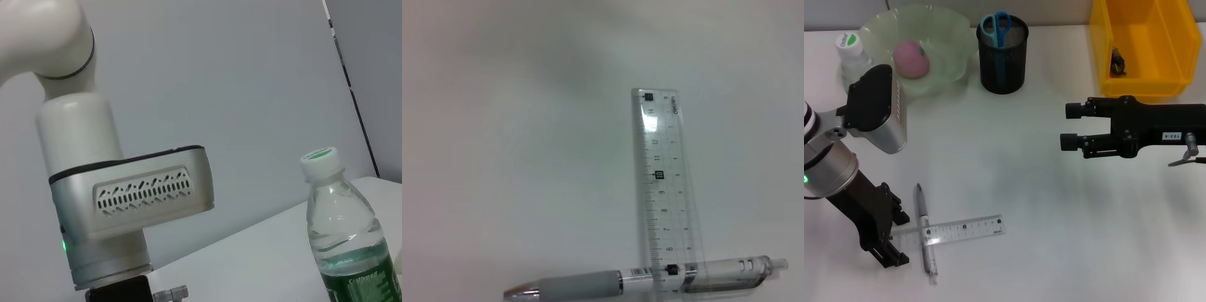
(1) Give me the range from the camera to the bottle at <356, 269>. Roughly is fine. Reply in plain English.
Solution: Somewhere near 44 centimetres.
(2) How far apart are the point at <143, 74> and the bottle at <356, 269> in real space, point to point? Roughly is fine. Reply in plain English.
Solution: It's about 49 centimetres.
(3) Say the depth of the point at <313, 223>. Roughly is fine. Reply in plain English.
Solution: Looks like 45 centimetres.
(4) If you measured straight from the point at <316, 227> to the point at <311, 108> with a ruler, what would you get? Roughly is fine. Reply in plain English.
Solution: 46 centimetres
